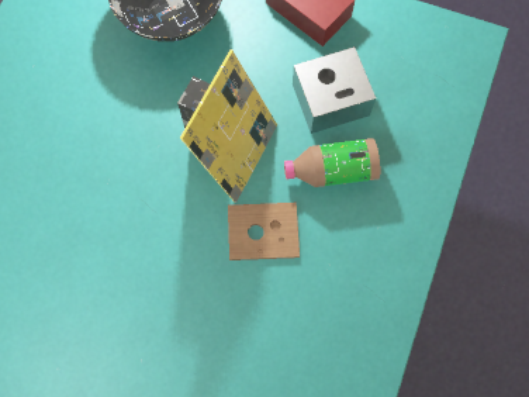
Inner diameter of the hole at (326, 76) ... 2.9 cm
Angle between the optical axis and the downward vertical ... 15 degrees
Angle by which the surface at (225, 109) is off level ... 70 degrees
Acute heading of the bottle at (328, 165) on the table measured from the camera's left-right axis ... 8 degrees
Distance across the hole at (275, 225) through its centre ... 1.7 cm
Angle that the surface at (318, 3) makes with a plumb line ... 90 degrees
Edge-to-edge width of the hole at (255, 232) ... 2.7 cm
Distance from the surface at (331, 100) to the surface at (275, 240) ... 24.1 cm
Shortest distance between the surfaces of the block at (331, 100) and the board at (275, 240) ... 12.5 cm
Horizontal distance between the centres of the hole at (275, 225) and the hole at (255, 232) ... 3.3 cm
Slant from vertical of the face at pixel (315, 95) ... 89 degrees
